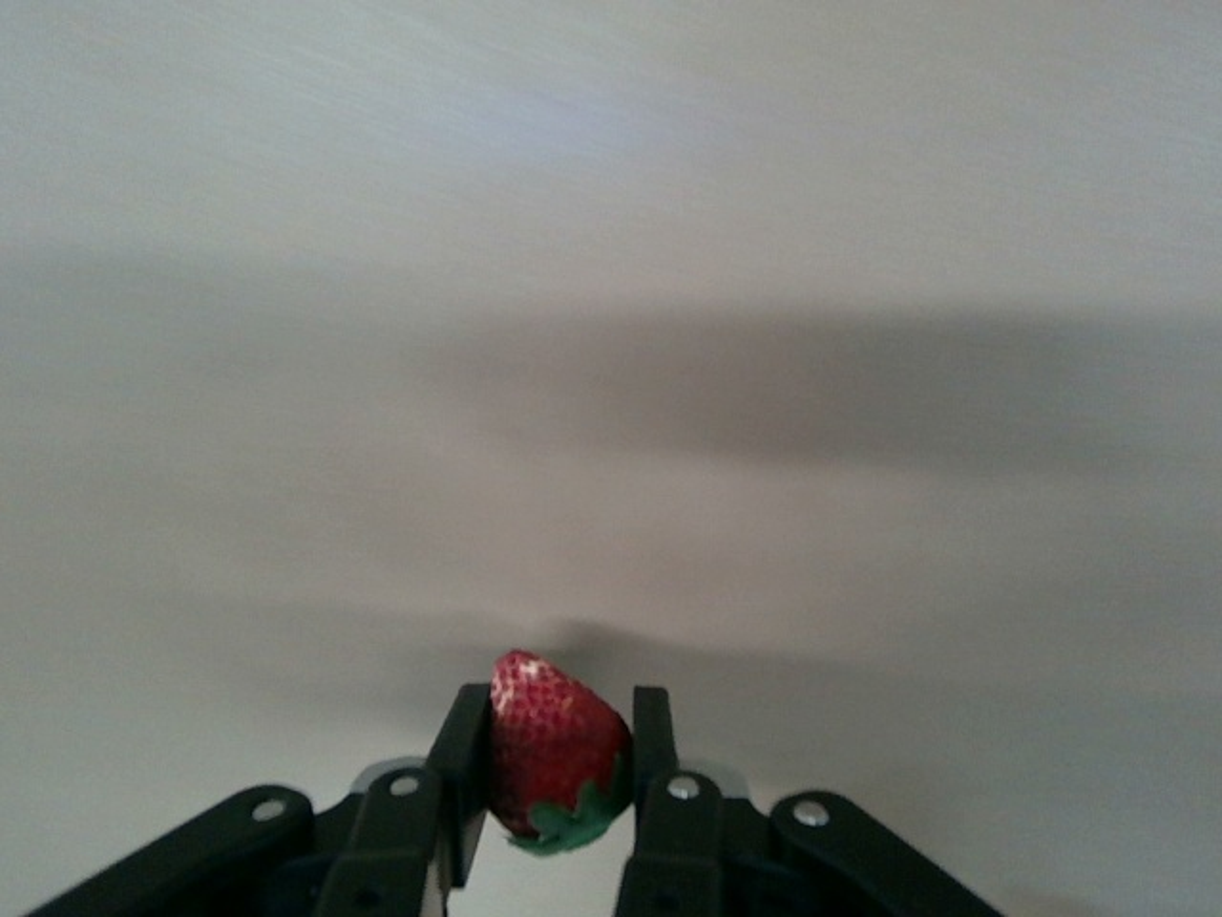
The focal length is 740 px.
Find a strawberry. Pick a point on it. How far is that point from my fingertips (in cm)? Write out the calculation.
Where the fingertips would meet: at (567, 730), depth ≈ 16.4 cm
Strawberry: at (552, 747), depth ≈ 13.5 cm
Ahead = object depth - fingertip depth = 13.5 - 16.4 = -2.9 cm
Right of the fingertips ≈ -0.1 cm
Down from the fingertips ≈ -0.7 cm
Distance = sqrt(ahead^2 + right^2 + down^2) = sqrt((-2.9)^2 + (-0.1)^2 + (-0.7)^2) = 3.0 cm
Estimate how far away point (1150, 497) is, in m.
0.15
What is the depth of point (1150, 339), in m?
0.14
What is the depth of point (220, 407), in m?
0.16
